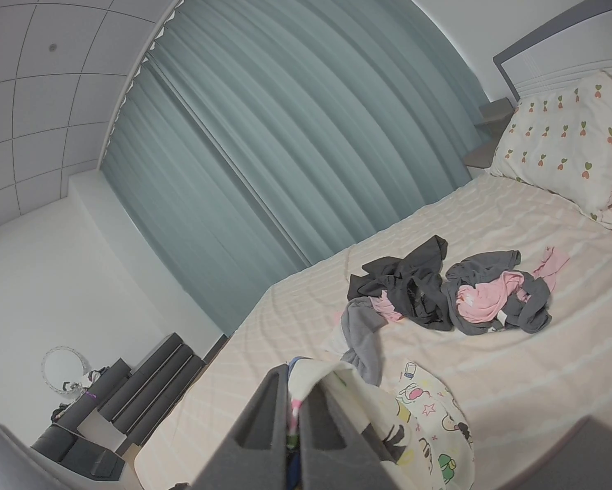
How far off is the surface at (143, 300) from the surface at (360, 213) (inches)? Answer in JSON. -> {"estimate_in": 97.2}
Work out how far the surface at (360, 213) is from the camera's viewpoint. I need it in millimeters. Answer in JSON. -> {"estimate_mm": 1460}
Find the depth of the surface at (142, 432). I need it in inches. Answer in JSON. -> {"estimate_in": 46.1}
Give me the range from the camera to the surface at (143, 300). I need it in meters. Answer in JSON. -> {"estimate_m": 2.003}
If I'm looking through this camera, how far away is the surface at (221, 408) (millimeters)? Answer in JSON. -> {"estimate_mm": 610}
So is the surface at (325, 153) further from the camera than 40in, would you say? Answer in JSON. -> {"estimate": true}
